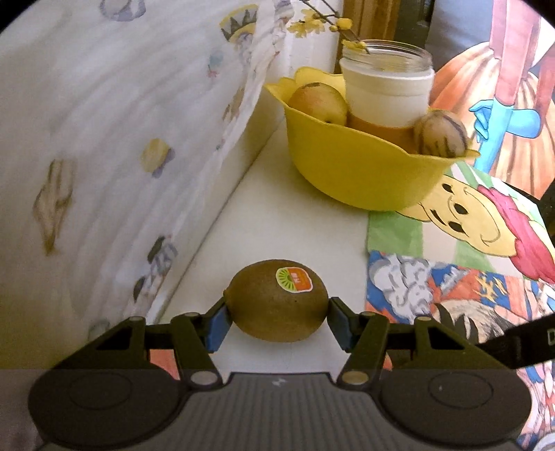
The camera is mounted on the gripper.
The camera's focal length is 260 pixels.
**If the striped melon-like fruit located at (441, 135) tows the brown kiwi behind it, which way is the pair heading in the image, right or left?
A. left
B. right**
B.

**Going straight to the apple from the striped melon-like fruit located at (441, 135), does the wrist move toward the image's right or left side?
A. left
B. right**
A.

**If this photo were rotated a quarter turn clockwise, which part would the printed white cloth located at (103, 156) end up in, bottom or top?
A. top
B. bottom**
A.

